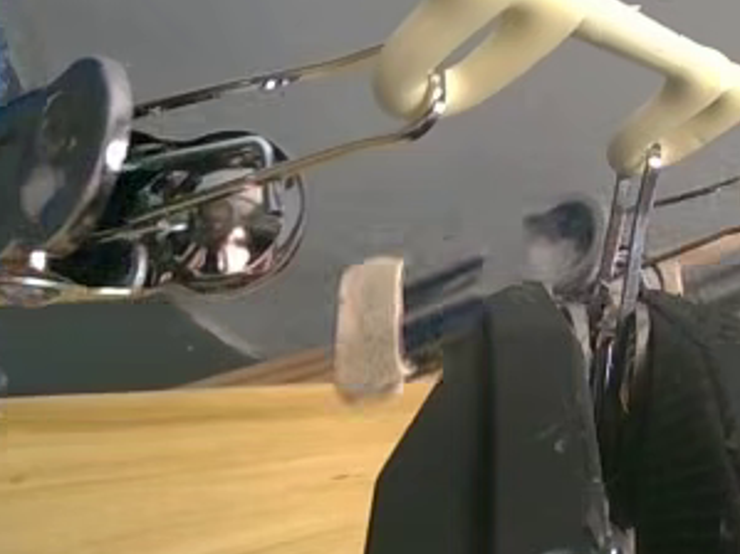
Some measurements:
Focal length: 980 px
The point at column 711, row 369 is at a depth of 7 cm.
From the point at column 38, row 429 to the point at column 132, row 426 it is 4 cm.
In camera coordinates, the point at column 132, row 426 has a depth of 36 cm.
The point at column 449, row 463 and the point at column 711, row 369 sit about 2 cm from each other.
